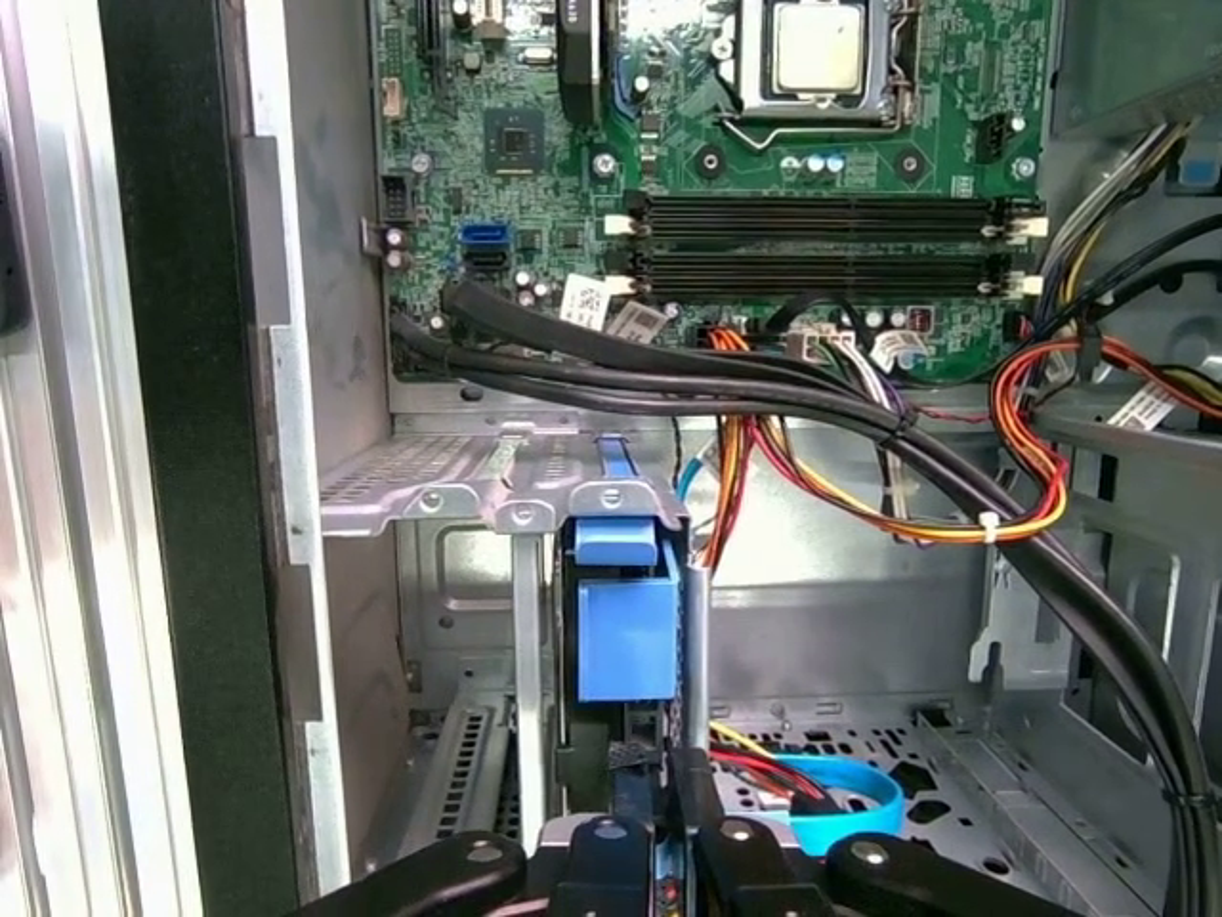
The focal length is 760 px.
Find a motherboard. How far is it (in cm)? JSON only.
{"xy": [655, 170], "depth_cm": 27.7}
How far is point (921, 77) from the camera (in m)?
0.28
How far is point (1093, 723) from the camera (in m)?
0.30
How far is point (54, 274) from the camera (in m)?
0.29
